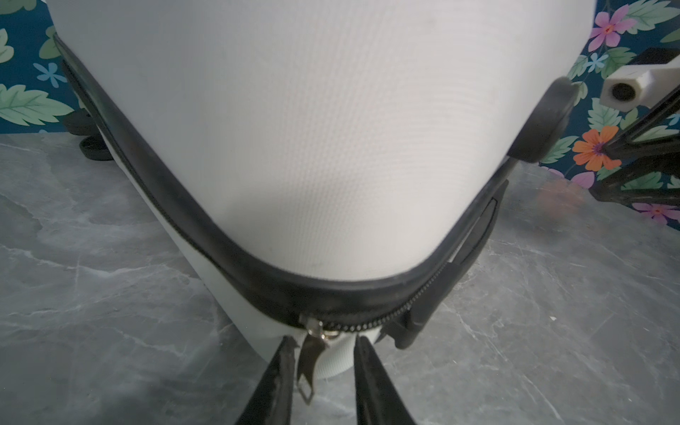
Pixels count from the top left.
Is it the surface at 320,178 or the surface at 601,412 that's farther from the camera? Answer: the surface at 601,412
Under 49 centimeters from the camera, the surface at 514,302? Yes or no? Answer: yes
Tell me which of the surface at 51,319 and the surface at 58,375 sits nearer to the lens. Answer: the surface at 58,375
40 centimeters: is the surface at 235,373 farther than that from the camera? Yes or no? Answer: no
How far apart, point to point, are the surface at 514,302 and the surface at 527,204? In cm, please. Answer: ~24.7 centimeters
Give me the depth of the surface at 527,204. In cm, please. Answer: ~39.8 centimeters
